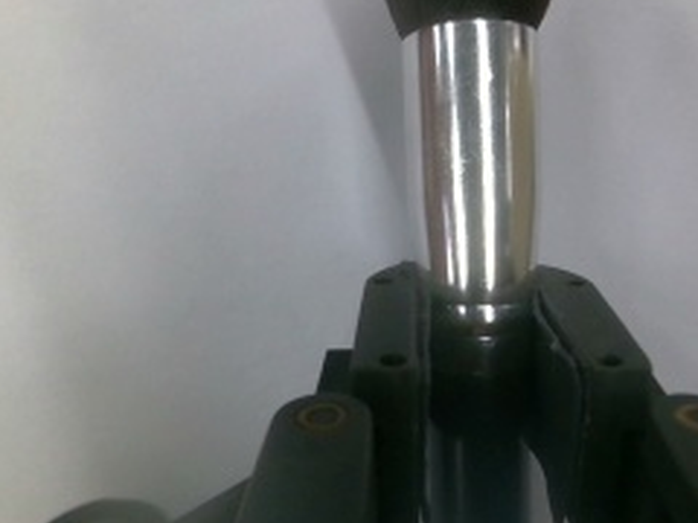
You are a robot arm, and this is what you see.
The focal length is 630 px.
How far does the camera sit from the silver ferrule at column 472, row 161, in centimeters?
8.1

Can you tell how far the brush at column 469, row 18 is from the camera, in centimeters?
7.8

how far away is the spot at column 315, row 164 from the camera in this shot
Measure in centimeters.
12.7

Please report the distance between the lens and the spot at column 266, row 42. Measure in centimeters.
13.0

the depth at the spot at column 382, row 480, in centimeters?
7.2

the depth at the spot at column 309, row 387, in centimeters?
12.5

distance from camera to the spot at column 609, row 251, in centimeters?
12.0

